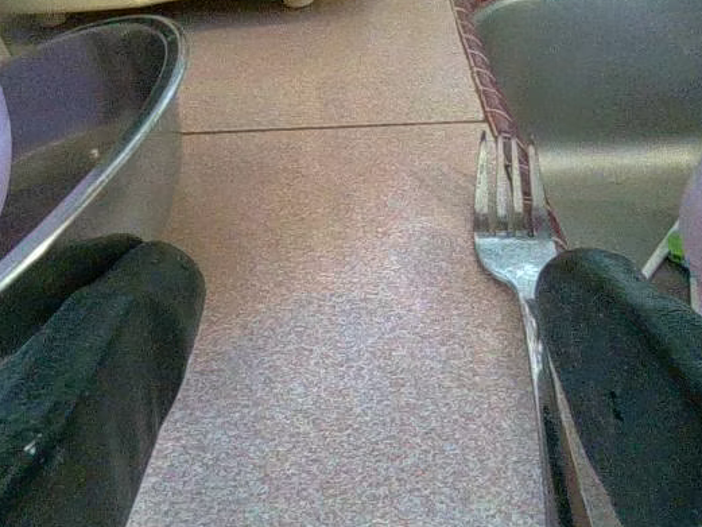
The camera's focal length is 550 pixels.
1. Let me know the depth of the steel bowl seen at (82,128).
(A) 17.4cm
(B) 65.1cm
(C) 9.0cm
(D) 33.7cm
(A) 17.4cm
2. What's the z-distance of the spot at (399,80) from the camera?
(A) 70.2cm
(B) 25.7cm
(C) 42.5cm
(B) 25.7cm
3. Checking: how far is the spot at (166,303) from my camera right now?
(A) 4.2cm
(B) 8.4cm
(B) 8.4cm
